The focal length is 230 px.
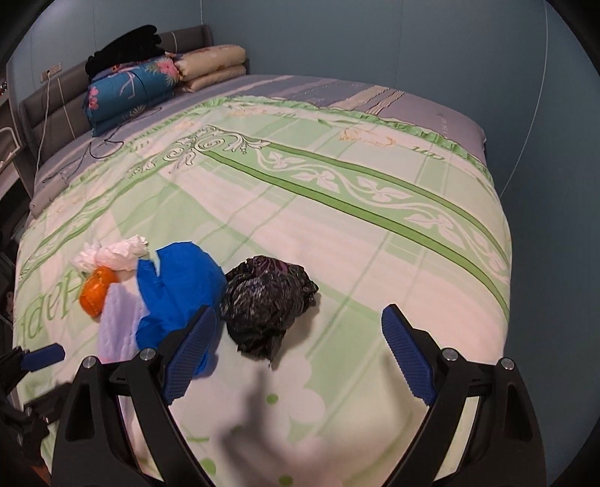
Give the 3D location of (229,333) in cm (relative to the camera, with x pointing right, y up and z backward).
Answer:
(-5.1, -6.5, -15.2)

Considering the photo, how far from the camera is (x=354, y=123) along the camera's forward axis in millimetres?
444

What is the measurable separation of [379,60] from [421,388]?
5.016ft

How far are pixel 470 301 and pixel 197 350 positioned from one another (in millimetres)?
220

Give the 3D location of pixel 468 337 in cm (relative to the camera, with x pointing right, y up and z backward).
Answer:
(14.4, -8.1, -14.7)

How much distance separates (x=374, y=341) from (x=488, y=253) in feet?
0.615

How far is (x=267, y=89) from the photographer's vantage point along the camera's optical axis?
97.1 cm

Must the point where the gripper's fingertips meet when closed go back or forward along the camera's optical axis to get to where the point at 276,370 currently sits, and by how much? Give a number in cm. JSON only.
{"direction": "forward", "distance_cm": 2.4}

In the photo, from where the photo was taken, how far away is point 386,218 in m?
0.245

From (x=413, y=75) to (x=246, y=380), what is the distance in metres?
1.494

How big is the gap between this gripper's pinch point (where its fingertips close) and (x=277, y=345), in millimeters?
50

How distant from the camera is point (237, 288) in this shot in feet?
0.492

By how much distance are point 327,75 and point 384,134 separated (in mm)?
1237

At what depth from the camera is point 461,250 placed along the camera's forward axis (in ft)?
0.674

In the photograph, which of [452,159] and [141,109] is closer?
[452,159]

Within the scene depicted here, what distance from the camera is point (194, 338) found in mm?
87

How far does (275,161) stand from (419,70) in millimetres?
1228

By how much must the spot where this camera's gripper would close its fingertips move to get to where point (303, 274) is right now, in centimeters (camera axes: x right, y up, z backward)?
(0.2, 1.2, -5.0)

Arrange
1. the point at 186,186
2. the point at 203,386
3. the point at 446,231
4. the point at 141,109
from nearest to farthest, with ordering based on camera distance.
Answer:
the point at 203,386 → the point at 446,231 → the point at 186,186 → the point at 141,109

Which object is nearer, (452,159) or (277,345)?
(277,345)

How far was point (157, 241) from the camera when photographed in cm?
25.6

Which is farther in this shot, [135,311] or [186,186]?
[186,186]

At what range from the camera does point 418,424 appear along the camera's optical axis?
0.108 metres

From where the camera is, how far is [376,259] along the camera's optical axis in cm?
21.1

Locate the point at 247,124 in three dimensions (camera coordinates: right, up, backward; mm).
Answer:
(-127, 287, -492)

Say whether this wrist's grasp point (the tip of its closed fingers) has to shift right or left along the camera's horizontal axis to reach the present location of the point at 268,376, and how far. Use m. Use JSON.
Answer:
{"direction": "left", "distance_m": 0.025}

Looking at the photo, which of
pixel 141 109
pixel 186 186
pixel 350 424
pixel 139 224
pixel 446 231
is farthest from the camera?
pixel 141 109
